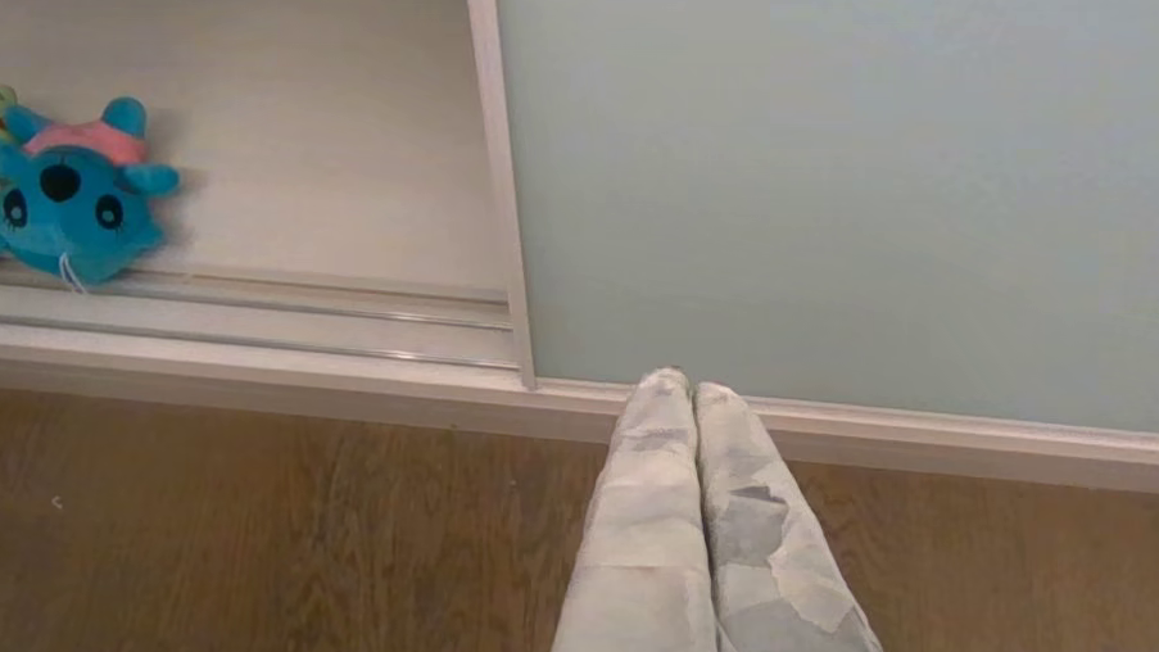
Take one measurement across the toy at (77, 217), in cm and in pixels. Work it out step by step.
Physical size ≈ 14.6 cm
Opposite edges: (71, 286), (86, 123)
Size in pixels = √((86 − 71)² + (286 − 123)²) = 164 px
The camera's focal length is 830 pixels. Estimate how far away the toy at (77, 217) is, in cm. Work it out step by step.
Depth = focal length × physical size / size in pixels = 830 × 14.6 / 164 = 73.9 cm
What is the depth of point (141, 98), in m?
0.821
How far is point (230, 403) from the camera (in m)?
0.761
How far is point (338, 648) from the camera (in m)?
0.681
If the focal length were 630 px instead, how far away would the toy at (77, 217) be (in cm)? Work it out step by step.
Depth = focal length × physical size / size in pixels = 630 × 14.6 / 164 = 56.1 cm
